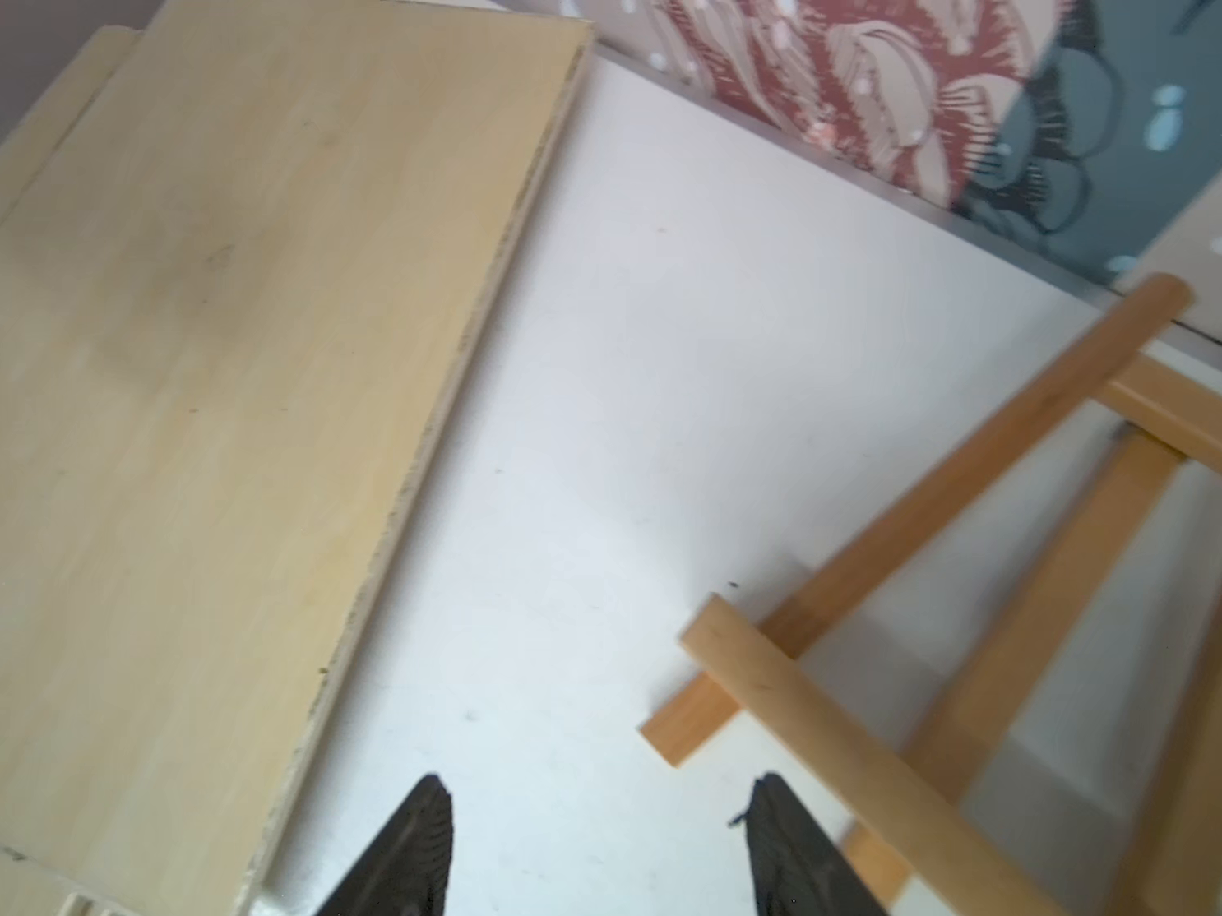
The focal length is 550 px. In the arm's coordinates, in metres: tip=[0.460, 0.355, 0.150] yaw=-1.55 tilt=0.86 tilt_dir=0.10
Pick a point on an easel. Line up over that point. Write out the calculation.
Easel: at (908, 840)
Spot straight below the gripper: (634, 766)
Error right in the image ≈ 0.082 m
Error up in the image ≈ -0.017 m
Image right, in the arm's axes = (cos(yaw), sin(yaw)) = (cos(-1.55), sin(-1.55)) = (0.021, -1.000)
Image up, in the arm's axes = (-sin(yaw), cos(yaw)) = (1.000, 0.021)
Move = error right × image right + error up × image up = 0.082 × (0.021, -1.000) + (-0.017) × (1.000, 0.021) = (-0.015, -0.082) m
New position = tip + move = (0.460, 0.355) + (-0.015, -0.082) = (0.445, 0.273) m
Distance to move = √((-0.015)² + (-0.082)²) = 0.083 m
Lined up before the move (within 0.02 m)? 0.083 ≥ 0.02, so no
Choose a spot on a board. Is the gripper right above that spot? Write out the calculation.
Board: at (118, 481)
Spot straight below the gripper: (634, 766)
Error right in the image ≈ -0.237 m
Error up in the image ≈ 0.111 m
Image right, in the arm's axes = (cos(yaw), sin(yaw)) = (cos(-1.55), sin(-1.55)) = (0.021, -1.000)
Image up, in the arm's axes = (-sin(yaw), cos(yaw)) = (1.000, 0.021)
Move = error right × image right + error up × image up = -0.237 × (0.021, -1.000) + 0.111 × (1.000, 0.021) = (0.106, 0.239) m
New position = tip + move = (0.460, 0.355) + (0.106, 0.239) = (0.566, 0.594) m
Distance to move = √(0.106² + 0.239²) = 0.261 m
Lined up (within 0.02 m)? 0.261 ≥ 0.02, so no
